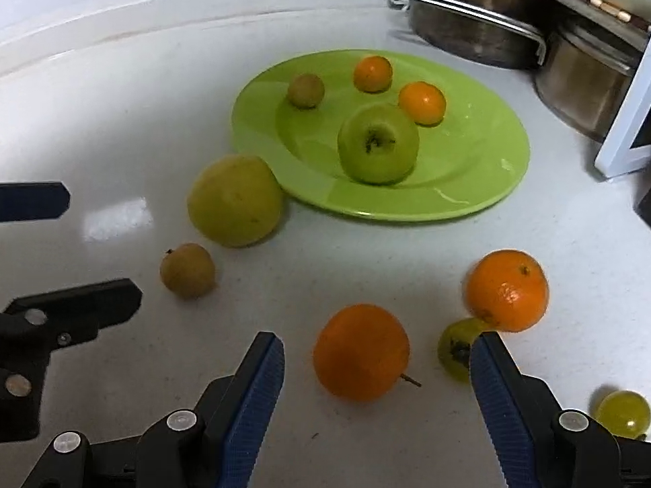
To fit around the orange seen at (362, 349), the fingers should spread 3.5 cm.
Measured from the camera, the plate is 29.1 cm away.
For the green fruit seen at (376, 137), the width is 4.8 cm.
